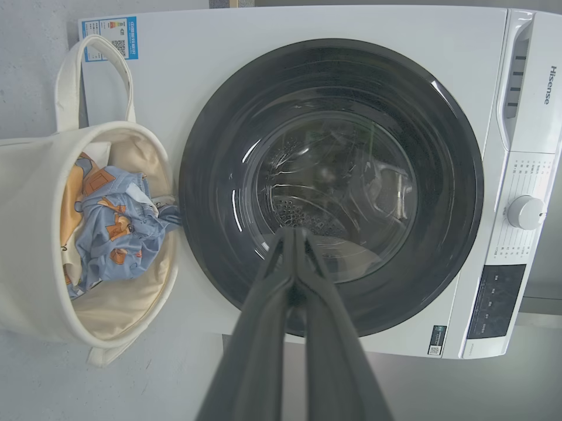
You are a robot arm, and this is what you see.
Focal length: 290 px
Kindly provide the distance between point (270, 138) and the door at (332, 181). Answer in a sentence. The 3D distance between point (270, 138) and the door at (332, 181) comes to 132 millimetres.
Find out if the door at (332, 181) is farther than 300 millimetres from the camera yes
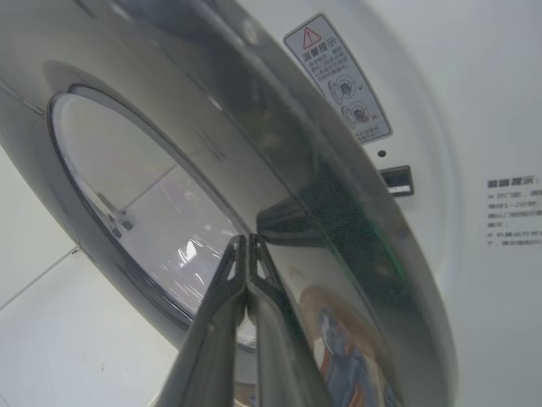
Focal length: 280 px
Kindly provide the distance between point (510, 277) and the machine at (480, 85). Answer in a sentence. The 3D distance between point (510, 277) and the machine at (480, 85) comes to 128 millimetres.
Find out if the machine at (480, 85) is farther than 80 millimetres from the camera yes
